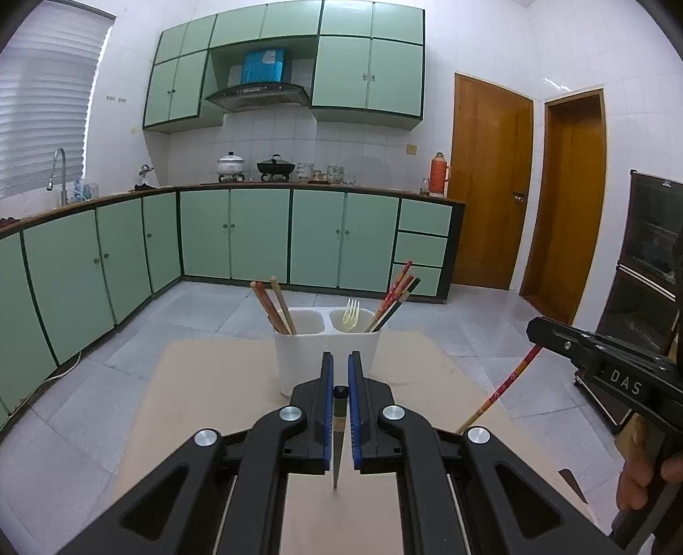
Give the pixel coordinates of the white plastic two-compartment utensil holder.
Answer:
(304, 360)

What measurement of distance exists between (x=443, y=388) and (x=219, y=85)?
2.64 metres

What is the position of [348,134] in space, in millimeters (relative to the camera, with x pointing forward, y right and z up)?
(2097, 58, 1205)

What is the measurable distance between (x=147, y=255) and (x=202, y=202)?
0.57 metres

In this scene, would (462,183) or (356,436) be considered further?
(462,183)

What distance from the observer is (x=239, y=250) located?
1929 millimetres

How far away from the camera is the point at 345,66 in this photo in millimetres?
1523

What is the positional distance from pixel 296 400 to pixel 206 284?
2.19 metres

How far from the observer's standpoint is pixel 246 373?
424 mm

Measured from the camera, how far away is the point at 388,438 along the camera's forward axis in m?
0.07

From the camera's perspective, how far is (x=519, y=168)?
206.9 cm

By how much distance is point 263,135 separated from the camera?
2.12m

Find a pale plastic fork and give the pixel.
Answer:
(350, 313)

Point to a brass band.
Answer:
(339, 423)

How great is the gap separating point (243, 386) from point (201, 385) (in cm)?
7.2

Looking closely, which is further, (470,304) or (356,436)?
(470,304)

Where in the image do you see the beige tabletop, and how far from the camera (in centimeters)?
(196, 387), 37.1 centimeters

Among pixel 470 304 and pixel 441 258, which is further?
pixel 470 304

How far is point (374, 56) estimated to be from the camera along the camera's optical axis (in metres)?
1.48

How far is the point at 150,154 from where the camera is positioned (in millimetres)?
1893

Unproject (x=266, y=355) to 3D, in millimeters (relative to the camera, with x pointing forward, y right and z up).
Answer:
(478, -138, -142)
